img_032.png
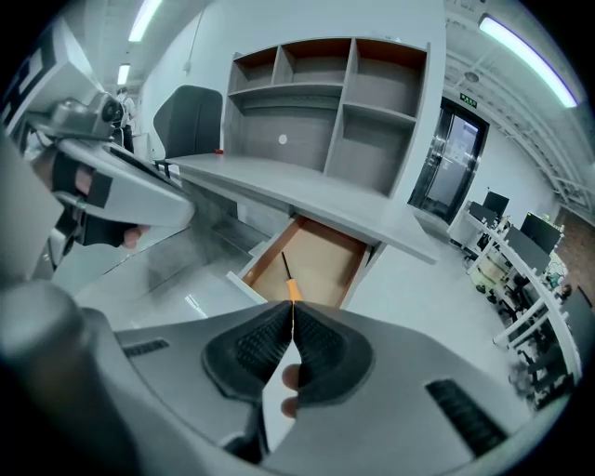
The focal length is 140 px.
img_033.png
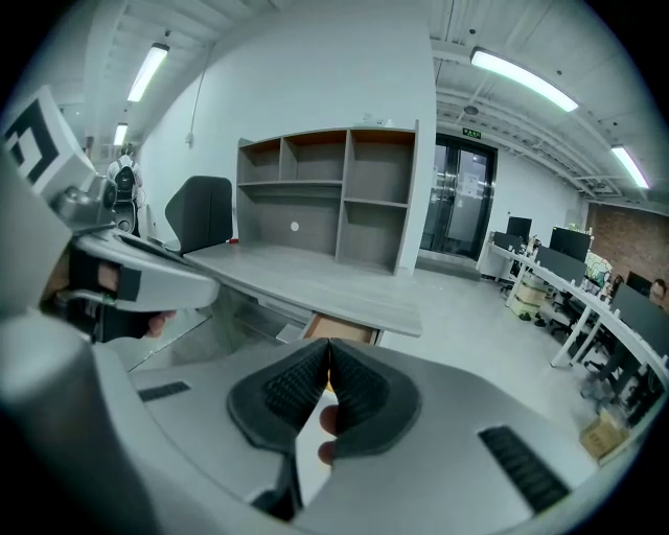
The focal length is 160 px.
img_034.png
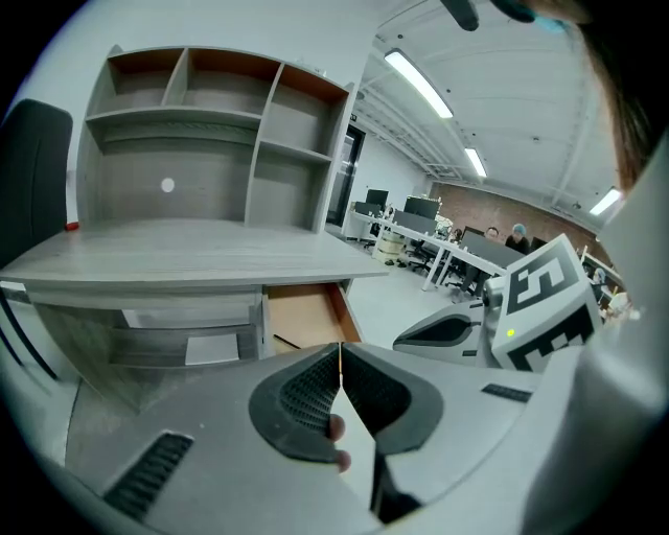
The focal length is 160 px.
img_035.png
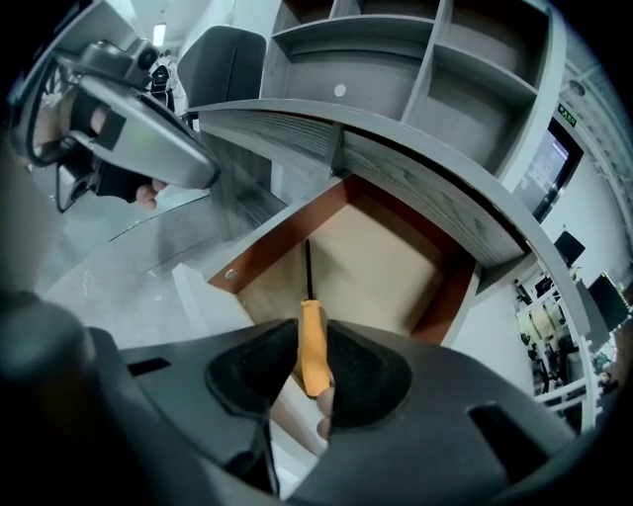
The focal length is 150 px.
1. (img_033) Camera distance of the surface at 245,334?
102.6 cm
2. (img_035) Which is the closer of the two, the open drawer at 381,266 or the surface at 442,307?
the surface at 442,307
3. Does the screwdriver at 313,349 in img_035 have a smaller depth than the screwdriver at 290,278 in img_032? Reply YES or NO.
YES
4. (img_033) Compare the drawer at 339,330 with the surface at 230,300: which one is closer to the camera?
the drawer at 339,330
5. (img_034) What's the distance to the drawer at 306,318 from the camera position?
36.2 cm
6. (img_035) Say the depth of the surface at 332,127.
12.7 cm
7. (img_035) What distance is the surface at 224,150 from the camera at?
51.2 cm
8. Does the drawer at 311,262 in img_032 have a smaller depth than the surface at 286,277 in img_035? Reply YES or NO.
NO
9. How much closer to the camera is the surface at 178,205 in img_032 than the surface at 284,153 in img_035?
11.1 cm
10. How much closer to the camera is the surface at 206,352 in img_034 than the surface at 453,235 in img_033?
228.9 cm
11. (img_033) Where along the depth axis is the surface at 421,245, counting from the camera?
305.3 cm
